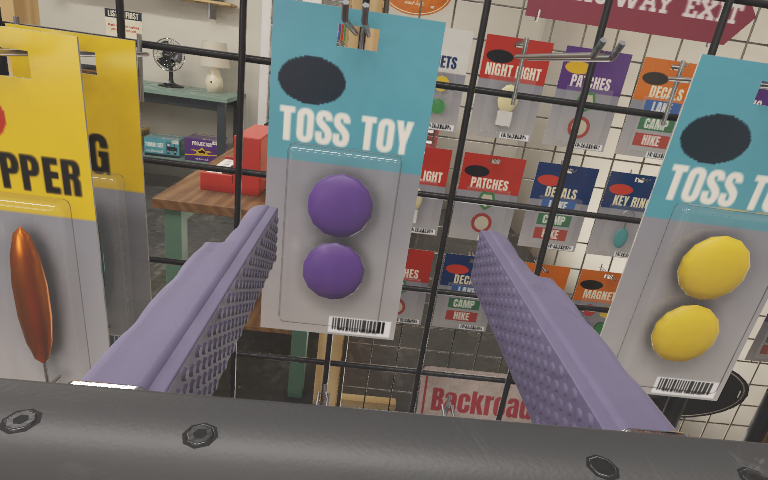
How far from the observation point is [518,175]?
117.3cm

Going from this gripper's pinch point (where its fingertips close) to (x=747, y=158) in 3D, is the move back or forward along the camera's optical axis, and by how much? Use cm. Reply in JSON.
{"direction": "forward", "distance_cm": 4.4}

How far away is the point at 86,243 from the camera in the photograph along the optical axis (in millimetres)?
229

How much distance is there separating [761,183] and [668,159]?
0.05 metres

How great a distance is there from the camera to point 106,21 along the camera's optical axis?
432.9cm

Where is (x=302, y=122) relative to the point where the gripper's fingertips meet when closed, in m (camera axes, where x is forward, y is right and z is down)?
(0.066, -0.043, -0.068)

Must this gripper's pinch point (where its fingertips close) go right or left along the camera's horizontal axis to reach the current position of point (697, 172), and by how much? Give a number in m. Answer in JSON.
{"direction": "right", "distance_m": 0.168}

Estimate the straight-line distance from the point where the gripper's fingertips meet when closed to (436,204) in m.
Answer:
1.00

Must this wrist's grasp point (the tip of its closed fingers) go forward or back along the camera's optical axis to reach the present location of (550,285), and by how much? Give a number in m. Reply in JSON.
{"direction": "back", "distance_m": 0.049}

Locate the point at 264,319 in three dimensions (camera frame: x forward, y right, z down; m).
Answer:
(0.323, -0.080, 0.053)

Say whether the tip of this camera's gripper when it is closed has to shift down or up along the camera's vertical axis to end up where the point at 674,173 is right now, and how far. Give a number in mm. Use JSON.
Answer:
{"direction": "up", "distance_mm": 37}

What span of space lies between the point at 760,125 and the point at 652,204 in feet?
0.20

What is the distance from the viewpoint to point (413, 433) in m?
0.07

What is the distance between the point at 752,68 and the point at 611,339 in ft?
0.53

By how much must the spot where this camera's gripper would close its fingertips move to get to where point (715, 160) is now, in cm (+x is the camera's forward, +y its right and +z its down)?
(4.5, 17.5, -4.3)

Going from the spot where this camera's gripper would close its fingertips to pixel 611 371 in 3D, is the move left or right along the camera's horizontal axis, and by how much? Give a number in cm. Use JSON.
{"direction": "right", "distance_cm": 5.7}

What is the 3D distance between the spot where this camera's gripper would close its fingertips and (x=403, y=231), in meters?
0.09

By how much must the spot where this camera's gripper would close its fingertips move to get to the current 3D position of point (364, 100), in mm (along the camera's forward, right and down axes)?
(62, -8, -79)

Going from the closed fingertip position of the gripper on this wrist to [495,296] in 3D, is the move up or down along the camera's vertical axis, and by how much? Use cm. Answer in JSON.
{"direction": "down", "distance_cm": 1.9}

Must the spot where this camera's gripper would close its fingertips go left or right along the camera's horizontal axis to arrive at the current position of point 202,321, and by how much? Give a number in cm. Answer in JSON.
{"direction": "left", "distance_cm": 4.0}
